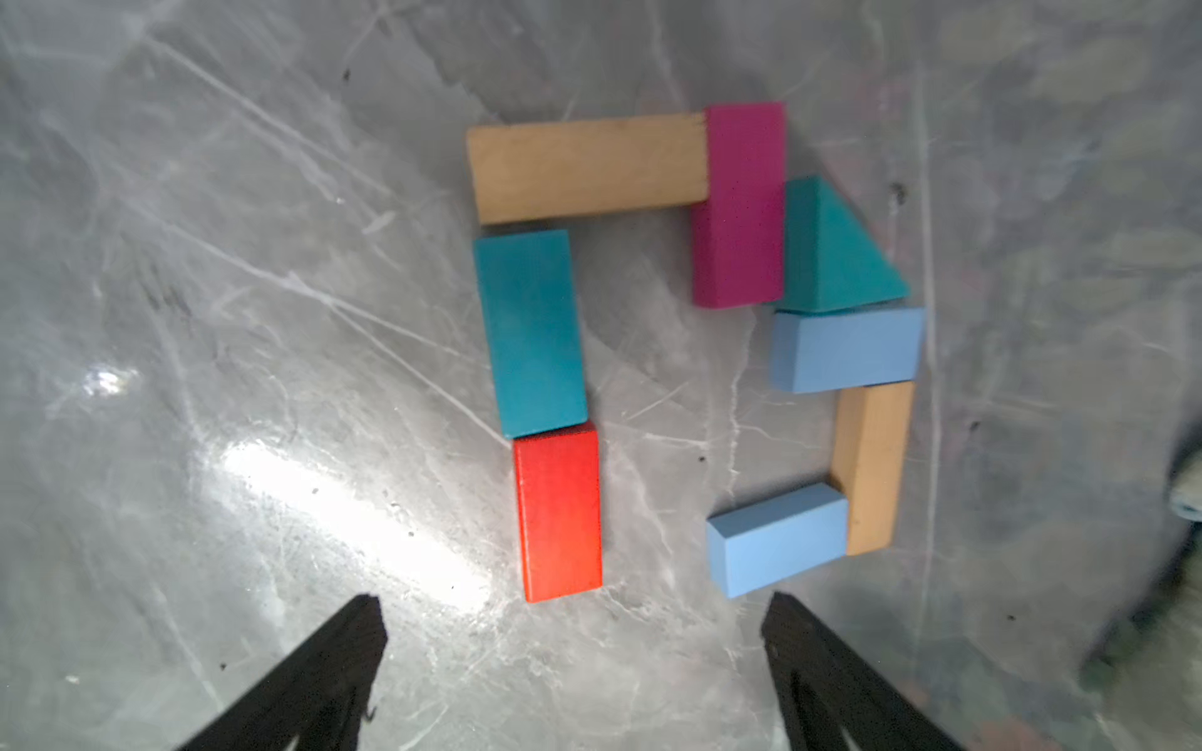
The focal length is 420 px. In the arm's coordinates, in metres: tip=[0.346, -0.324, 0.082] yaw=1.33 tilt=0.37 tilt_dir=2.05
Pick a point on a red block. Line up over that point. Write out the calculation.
Red block: at (557, 460)
Spot straight below the gripper: (542, 496)
Error right in the image ≈ 0.006 m
Error up in the image ≈ 0.012 m
Image right, in the arm's axes = (cos(yaw), sin(yaw)) = (cos(1.33), sin(1.33)) = (0.238, 0.971)
Image up, in the arm's axes = (-sin(yaw), cos(yaw)) = (-0.971, 0.238)
Move = error right × image right + error up × image up = 0.006 × (0.238, 0.971) + 0.012 × (-0.971, 0.238) = (-0.010, 0.009) m
Target = tip + move = (0.346, -0.324) + (-0.010, 0.009) = (0.336, -0.315) m
Distance to move = √((-0.010)² + 0.009²) = 0.013 m
Already lined up (within 0.02 m)? 0.013 < 0.02, so yes
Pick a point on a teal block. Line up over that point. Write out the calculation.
Teal block: at (523, 264)
Spot straight below the gripper: (542, 496)
Error right in the image ≈ -0.003 m
Error up in the image ≈ 0.073 m
Image right, in the arm's axes = (cos(yaw), sin(yaw)) = (cos(1.33), sin(1.33)) = (0.238, 0.971)
Image up, in the arm's axes = (-sin(yaw), cos(yaw)) = (-0.971, 0.238)
Move = error right × image right + error up × image up = -0.003 × (0.238, 0.971) + 0.073 × (-0.971, 0.238) = (-0.072, 0.014) m
Target = tip + move = (0.346, -0.324) + (-0.072, 0.014) = (0.274, -0.310) m
Distance to move = √((-0.072)² + 0.014²) = 0.073 m
Already lined up (within 0.02 m)? 0.073 ≥ 0.02, so no
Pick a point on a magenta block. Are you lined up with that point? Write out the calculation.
Magenta block: at (740, 217)
Spot straight below the gripper: (542, 496)
Error right in the image ≈ 0.071 m
Error up in the image ≈ 0.088 m
Image right, in the arm's axes = (cos(yaw), sin(yaw)) = (cos(1.33), sin(1.33)) = (0.238, 0.971)
Image up, in the arm's axes = (-sin(yaw), cos(yaw)) = (-0.971, 0.238)
Move = error right × image right + error up × image up = 0.071 × (0.238, 0.971) + 0.088 × (-0.971, 0.238) = (-0.069, 0.090) m
Target = tip + move = (0.346, -0.324) + (-0.069, 0.090) = (0.277, -0.234) m
Distance to move = √((-0.069)² + 0.090²) = 0.113 m
Lined up (within 0.02 m)? 0.113 ≥ 0.02, so no
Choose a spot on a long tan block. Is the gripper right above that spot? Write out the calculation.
Long tan block: at (548, 170)
Spot straight below the gripper: (542, 496)
Error right in the image ≈ 0.006 m
Error up in the image ≈ 0.099 m
Image right, in the arm's axes = (cos(yaw), sin(yaw)) = (cos(1.33), sin(1.33)) = (0.238, 0.971)
Image up, in the arm's axes = (-sin(yaw), cos(yaw)) = (-0.971, 0.238)
Move = error right × image right + error up × image up = 0.006 × (0.238, 0.971) + 0.099 × (-0.971, 0.238) = (-0.095, 0.029) m
Target = tip + move = (0.346, -0.324) + (-0.095, 0.029) = (0.251, -0.295) m
Distance to move = √((-0.095)² + 0.029²) = 0.099 m
Lined up (within 0.02 m)? 0.099 ≥ 0.02, so no
